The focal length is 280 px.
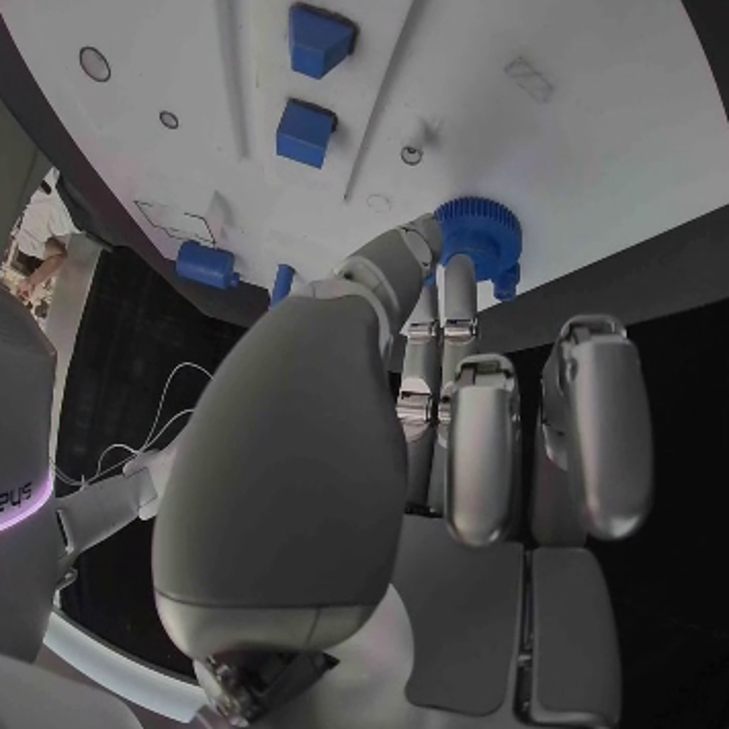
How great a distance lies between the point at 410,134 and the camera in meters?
0.10

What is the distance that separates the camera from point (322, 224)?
0.20 metres

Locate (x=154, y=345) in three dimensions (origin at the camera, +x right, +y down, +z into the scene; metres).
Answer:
(-1.192, -0.078, 1.335)

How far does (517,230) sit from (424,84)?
8.4 centimetres

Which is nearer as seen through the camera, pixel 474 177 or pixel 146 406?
pixel 474 177

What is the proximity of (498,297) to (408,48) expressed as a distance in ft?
0.47

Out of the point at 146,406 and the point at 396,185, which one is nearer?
the point at 396,185

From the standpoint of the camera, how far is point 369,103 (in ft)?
0.30

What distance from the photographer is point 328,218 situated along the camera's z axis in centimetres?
18.5

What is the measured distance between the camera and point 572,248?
14.1 cm

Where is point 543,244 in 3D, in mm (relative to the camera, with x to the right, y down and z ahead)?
(113, -60, 149)

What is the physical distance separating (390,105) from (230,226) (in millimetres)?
181

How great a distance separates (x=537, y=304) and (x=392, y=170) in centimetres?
17.8

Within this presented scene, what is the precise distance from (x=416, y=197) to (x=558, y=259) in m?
0.10

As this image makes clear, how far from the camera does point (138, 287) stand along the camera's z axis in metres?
1.19

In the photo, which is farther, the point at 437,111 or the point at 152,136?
the point at 152,136

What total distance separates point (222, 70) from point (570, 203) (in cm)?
17.3

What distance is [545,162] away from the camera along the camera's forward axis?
0.10m

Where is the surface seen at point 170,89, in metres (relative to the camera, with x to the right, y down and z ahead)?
(-0.094, -0.104, 0.089)

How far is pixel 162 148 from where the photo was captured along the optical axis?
130 mm

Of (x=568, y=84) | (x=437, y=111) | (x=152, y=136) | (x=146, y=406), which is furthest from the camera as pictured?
(x=146, y=406)

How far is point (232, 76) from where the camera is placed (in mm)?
89

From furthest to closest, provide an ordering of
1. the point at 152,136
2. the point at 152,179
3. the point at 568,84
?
the point at 152,179 → the point at 152,136 → the point at 568,84
